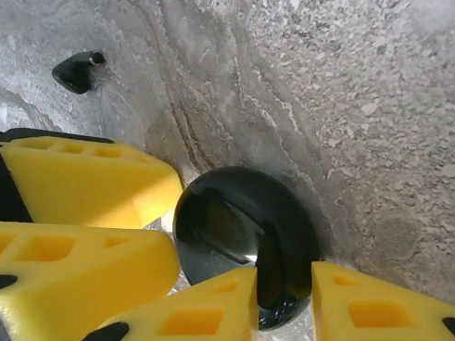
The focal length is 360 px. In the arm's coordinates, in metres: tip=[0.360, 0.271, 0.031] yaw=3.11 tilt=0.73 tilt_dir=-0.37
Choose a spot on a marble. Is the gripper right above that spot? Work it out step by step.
Marble: at (379, 64)
Going straight down, the gripper lands at: (285, 281)
Gap right in the image ≈ 0.017 m
Gap up in the image ≈ 0.055 m
Image right, in the arm's axes = (cos(yaw), sin(yaw)) = (cos(3.11), sin(3.11)) = (-1.000, 0.032)
Image up, in the arm's axes = (-sin(yaw), cos(yaw)) = (-0.032, -1.000)
Move = gap right × image right + gap up × image up = 0.017 × (-1.000, 0.032) + 0.055 × (-0.032, -1.000) = (-0.019, -0.054) m
Goal = tip + move = (0.360, 0.271) + (-0.019, -0.054) = (0.341, 0.217) m
Distance to move = √((-0.019)² + (-0.054)²) = 0.057 m
Lined up (within 0.02 m)? 0.057 ≥ 0.02, so no
